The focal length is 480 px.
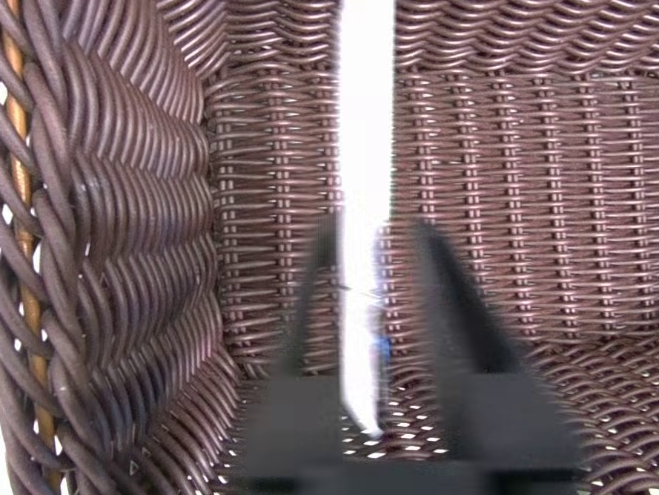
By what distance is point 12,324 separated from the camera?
0.301 feet

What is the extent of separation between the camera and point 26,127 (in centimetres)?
9.3

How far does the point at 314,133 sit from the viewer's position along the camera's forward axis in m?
0.20

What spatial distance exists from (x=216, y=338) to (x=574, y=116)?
19.0cm

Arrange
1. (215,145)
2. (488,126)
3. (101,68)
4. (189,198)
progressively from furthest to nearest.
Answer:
(488,126), (215,145), (189,198), (101,68)

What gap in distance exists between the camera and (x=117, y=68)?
4.80 inches

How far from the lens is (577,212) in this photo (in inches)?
8.74

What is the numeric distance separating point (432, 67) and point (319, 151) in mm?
63

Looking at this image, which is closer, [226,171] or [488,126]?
[226,171]

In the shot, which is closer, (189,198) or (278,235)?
(189,198)

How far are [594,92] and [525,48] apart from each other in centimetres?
4.8

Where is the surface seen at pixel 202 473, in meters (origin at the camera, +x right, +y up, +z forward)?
(-0.036, -0.065, 0.138)

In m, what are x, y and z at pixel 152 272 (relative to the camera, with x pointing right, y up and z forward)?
(-0.050, -0.007, 0.135)

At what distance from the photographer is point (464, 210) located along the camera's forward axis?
0.21 metres

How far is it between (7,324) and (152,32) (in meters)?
0.09

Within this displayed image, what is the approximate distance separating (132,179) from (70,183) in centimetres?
2.8

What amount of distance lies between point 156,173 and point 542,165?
0.17m

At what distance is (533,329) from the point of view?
21.8 centimetres

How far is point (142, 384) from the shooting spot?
4.92 inches

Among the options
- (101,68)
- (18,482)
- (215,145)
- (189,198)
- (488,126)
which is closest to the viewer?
(18,482)

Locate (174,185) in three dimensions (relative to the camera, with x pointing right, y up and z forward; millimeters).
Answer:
(-50, 20, 155)

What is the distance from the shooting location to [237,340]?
0.633 ft

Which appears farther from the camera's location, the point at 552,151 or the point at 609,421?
the point at 552,151
